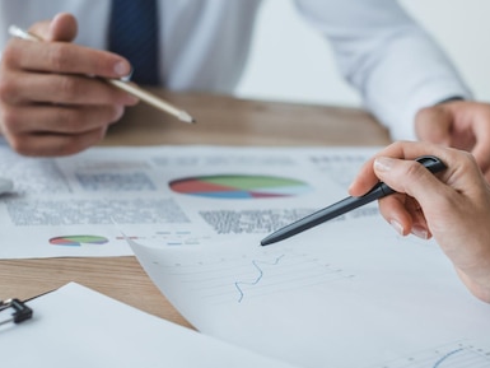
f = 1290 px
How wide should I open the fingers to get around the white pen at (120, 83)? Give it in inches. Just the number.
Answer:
0.3
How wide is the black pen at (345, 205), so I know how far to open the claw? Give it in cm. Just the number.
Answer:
0.8
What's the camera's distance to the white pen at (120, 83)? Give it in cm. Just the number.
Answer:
96.6
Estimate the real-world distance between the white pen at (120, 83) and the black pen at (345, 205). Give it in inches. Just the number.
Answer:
9.1
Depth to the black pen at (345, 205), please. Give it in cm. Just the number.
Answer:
82.7
